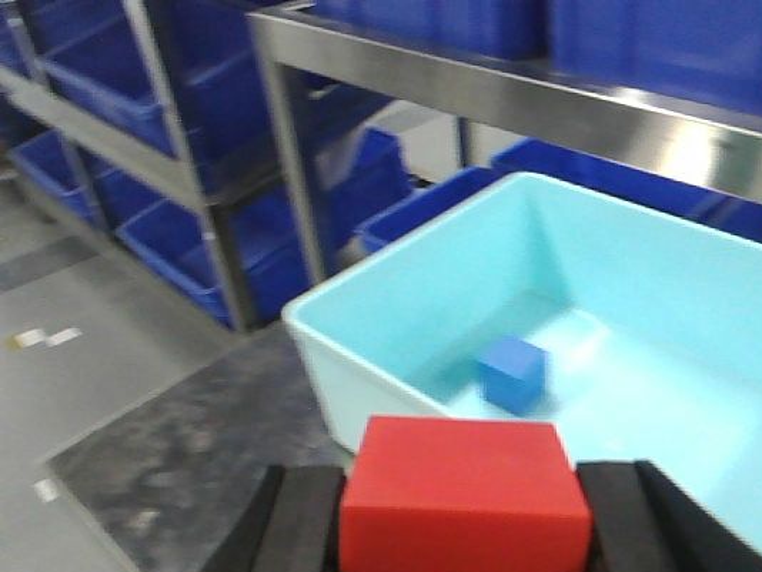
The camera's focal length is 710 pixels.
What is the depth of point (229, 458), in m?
0.494
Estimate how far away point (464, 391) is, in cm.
49.0
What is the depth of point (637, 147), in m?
0.575
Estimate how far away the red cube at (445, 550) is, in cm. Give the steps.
Real size ≈ 3.3 cm
Edges: (338, 550), (588, 550)
Apparent size = 588 − 338 = 250 px
Depth = focal length × real size / apparent size = 710 × 3.3 / 250 = 9.4 cm
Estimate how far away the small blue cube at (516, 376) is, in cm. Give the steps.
Real size ≈ 4.6 cm
Edges: (478, 376), (548, 376)
Apparent size = 548 − 478 = 70 px
Depth = focal length × real size / apparent size = 710 × 4.6 / 70 = 46.7 cm
